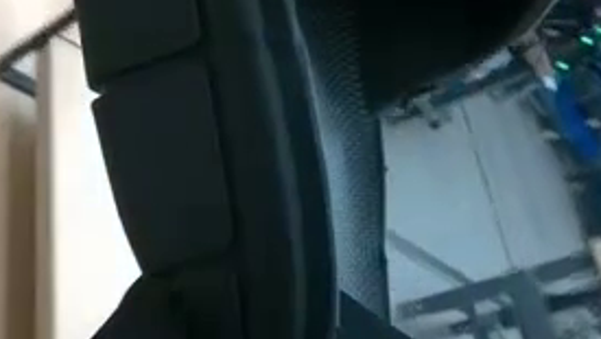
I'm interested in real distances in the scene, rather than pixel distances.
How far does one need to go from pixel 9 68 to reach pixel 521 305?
2.799 m

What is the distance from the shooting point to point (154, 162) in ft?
0.272

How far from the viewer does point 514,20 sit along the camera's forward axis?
14.2 cm

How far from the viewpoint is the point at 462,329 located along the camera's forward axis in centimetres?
323.2

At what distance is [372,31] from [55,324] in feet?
0.738

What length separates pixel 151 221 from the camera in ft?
0.275

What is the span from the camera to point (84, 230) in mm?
336

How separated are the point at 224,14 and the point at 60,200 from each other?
273 millimetres

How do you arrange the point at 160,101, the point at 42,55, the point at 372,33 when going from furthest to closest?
the point at 42,55 → the point at 372,33 → the point at 160,101

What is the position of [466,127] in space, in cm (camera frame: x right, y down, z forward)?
(103.3, -26.6, 478.0)

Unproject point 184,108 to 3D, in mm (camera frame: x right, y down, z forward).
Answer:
(-13, -7, 81)

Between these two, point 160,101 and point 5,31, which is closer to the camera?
point 160,101

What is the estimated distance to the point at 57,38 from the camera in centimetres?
37.2

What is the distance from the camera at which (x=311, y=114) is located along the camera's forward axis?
8.2 cm

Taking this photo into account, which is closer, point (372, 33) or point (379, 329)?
point (379, 329)

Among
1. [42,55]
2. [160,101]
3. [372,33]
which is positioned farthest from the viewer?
[42,55]

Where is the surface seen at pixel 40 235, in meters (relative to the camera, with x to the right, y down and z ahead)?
(-0.123, 0.031, 0.324)

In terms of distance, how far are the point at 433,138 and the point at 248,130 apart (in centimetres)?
440.6

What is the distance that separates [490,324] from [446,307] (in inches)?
7.25

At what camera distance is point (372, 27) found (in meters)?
0.141

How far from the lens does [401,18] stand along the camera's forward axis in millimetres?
142
